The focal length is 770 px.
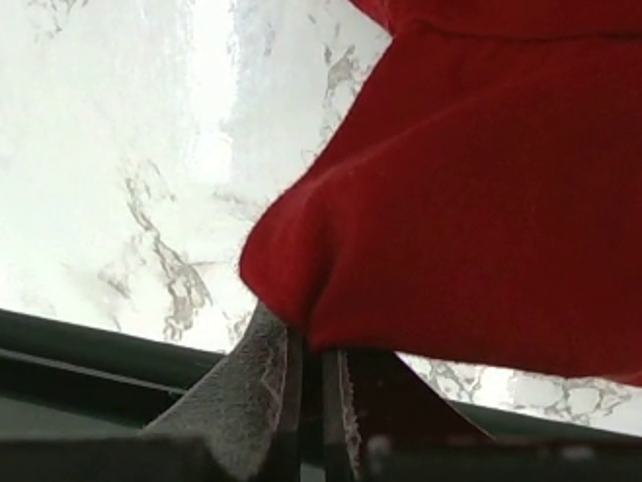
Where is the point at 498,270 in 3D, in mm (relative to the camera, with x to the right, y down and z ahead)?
(32, 5, 137)

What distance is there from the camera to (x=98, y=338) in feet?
0.79

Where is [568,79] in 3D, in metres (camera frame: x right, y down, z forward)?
(0.046, -0.030, 0.140)

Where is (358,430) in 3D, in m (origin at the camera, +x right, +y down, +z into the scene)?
(0.004, 0.019, 0.079)

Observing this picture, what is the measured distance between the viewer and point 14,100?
20.3cm

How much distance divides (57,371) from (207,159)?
0.10m

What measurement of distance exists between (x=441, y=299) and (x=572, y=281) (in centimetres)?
2.7

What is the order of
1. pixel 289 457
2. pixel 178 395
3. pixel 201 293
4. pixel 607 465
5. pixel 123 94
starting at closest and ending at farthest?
pixel 607 465 < pixel 289 457 < pixel 123 94 < pixel 201 293 < pixel 178 395

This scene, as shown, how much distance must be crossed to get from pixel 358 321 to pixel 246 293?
0.312ft

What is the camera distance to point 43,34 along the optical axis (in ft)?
0.63

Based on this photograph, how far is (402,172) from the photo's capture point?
5.36 inches

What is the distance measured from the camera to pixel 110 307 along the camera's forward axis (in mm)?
230

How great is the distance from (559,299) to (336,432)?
7.5cm

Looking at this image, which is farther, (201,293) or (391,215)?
(201,293)

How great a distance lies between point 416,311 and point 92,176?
11.5 cm

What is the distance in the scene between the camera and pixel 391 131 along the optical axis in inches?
5.90

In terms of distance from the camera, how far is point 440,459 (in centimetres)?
3.4

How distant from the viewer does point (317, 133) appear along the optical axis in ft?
0.62

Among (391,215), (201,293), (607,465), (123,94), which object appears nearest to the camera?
(607,465)

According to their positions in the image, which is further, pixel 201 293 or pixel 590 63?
pixel 201 293

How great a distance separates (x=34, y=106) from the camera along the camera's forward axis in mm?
202

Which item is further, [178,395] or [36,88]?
[178,395]

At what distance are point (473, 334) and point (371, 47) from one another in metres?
0.07
